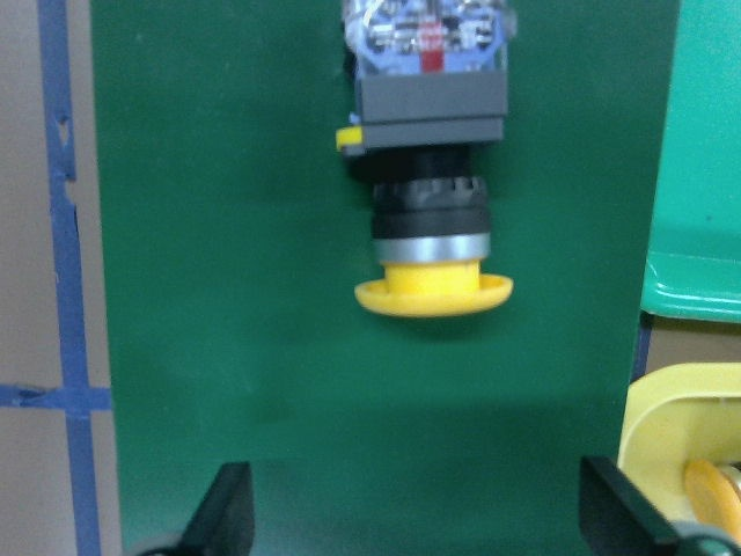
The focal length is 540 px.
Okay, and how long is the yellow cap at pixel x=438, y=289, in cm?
Maybe 4.1 cm.
